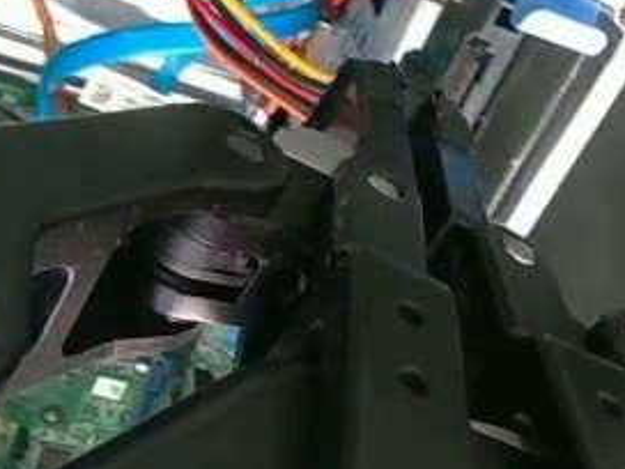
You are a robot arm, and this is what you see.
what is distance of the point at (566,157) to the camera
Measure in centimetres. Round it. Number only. 19
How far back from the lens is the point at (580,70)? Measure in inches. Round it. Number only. 7
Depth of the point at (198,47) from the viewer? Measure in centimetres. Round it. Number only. 21
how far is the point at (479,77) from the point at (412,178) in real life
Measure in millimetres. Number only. 60
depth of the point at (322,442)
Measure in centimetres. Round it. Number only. 8
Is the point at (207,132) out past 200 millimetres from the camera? no
